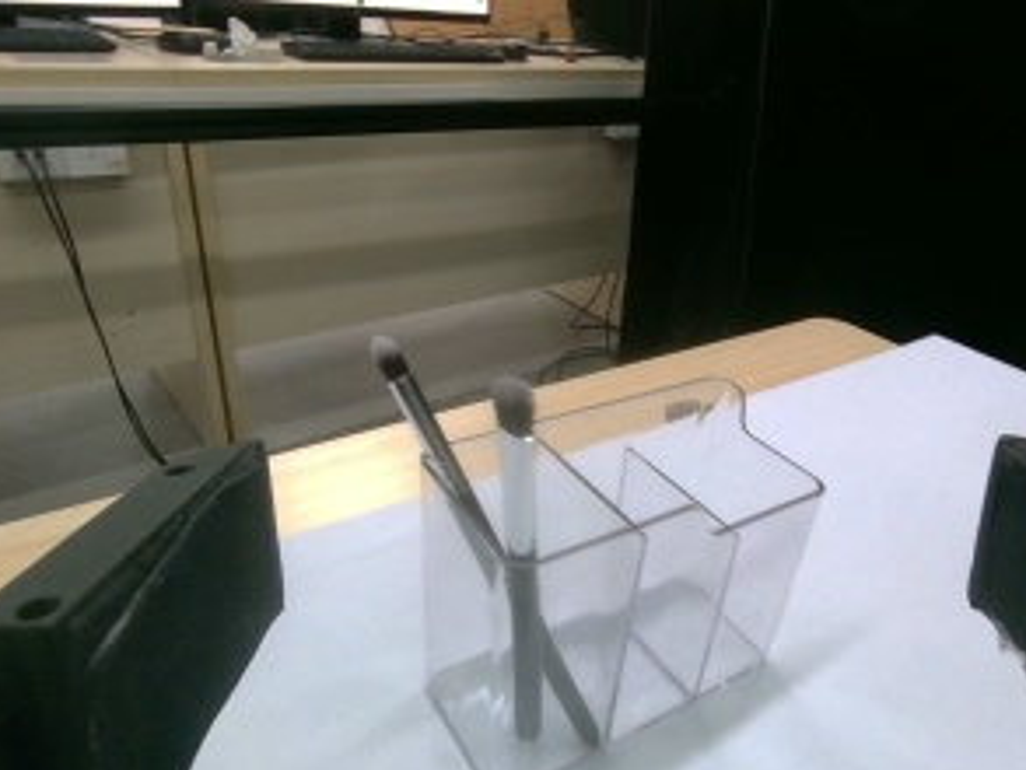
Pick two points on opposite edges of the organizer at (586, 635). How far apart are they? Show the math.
True span: about 14.4 cm
Edge pixels: (426, 655), (781, 458)
Span in pixels = sqrt((781 - 426)^2 + (655 - 458)^2) = 406 px
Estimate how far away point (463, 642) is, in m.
0.23
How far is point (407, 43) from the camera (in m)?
1.54
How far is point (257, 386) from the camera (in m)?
1.77
